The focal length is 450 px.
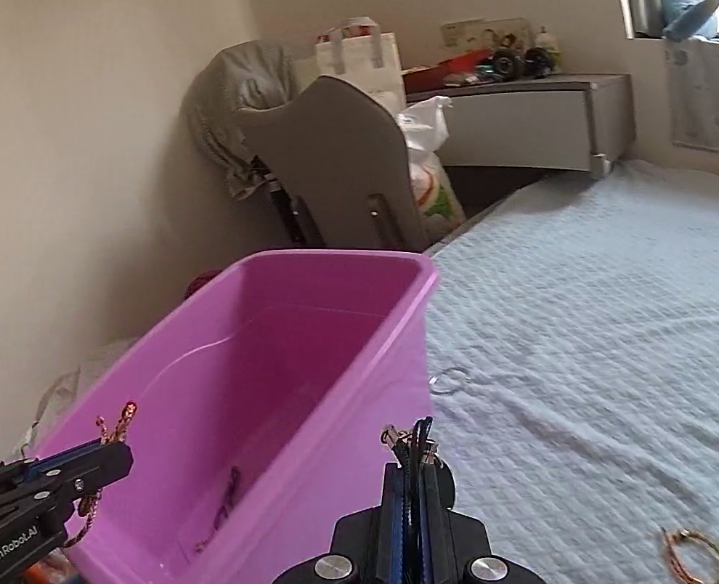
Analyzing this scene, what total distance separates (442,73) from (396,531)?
1.187 meters

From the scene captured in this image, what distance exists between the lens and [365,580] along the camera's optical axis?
7.0 cm

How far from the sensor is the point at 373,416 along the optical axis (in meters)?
0.323

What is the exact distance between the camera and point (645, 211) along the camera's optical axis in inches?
31.22

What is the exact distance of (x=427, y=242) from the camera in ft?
3.153

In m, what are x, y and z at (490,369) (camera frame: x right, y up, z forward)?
(0.157, -0.091, 0.514)

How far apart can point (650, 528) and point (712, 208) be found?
81.0 centimetres

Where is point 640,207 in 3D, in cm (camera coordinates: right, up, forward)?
(58.8, 20.9, 81.3)

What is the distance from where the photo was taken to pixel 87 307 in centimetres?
111.3

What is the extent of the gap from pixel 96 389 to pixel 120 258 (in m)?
0.954

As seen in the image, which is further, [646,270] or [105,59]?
[105,59]

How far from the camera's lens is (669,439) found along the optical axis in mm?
346

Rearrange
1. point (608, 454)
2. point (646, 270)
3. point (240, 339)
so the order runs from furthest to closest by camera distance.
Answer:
point (646, 270) → point (240, 339) → point (608, 454)

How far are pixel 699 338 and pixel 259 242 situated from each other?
4.258 feet

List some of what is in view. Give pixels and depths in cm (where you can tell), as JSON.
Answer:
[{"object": "orange cord bracelet", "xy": [695, 562]}, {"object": "pale quilted cover", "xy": [695, 355], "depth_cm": 42.3}, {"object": "small clear ring", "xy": [452, 382]}]

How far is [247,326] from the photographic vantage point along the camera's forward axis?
0.510 m

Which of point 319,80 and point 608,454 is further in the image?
point 319,80

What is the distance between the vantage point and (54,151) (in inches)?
38.97
